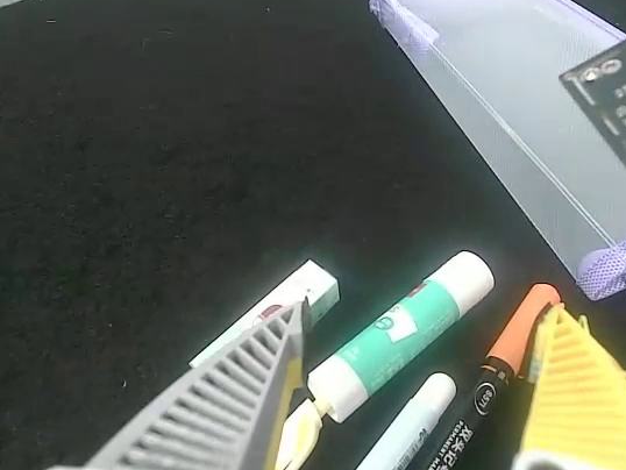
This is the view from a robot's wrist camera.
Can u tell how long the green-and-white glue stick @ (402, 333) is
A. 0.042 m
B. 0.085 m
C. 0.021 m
B. 0.085 m

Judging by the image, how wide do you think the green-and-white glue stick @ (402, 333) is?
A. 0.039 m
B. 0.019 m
B. 0.019 m

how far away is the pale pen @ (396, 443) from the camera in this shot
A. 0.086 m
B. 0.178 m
B. 0.178 m

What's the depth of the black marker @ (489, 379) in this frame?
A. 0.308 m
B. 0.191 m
B. 0.191 m

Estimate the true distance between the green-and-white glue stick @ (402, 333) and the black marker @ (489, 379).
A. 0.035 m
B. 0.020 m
A. 0.035 m

